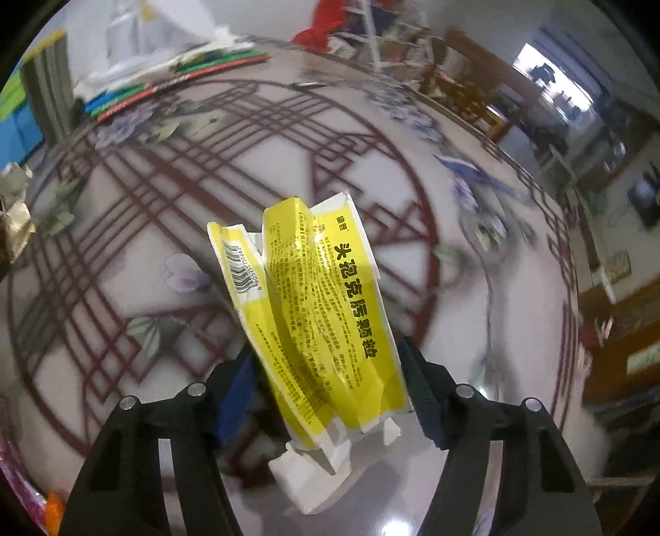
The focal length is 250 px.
From where the picture was taken, the spot at pixel [464, 360] is about 15.4 cm away.
The spot at pixel [395, 426] and the spot at pixel [464, 360] are 6.9 cm apart.
The spot at pixel [310, 124] and the spot at pixel [517, 140] sit about 450.6 cm from each other.
With the spot at pixel [345, 124] set to zero depth, the spot at pixel [517, 140] sits at 258.4 cm.
The spot at pixel [159, 363] and the spot at pixel [144, 129] sit about 24.4 cm from each other.
